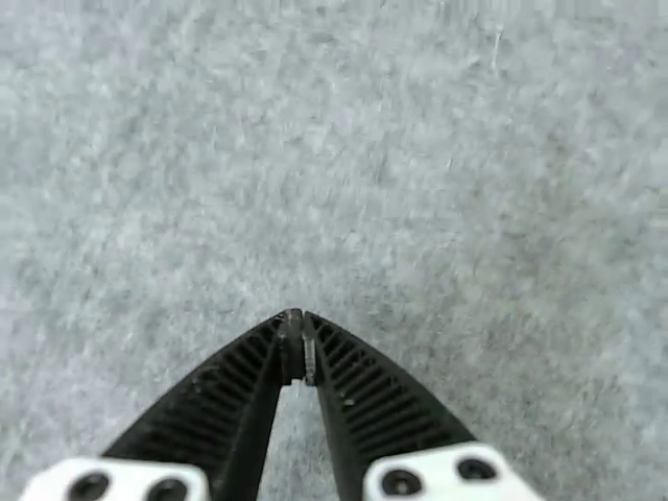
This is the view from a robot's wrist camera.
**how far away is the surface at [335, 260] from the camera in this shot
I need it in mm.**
156 mm

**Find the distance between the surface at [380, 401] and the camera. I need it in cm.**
9.1 cm

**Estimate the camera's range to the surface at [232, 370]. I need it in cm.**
10.0 cm

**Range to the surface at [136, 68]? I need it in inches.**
6.6 in

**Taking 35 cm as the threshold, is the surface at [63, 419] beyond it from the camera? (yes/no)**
no

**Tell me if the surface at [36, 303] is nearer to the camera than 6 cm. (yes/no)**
no

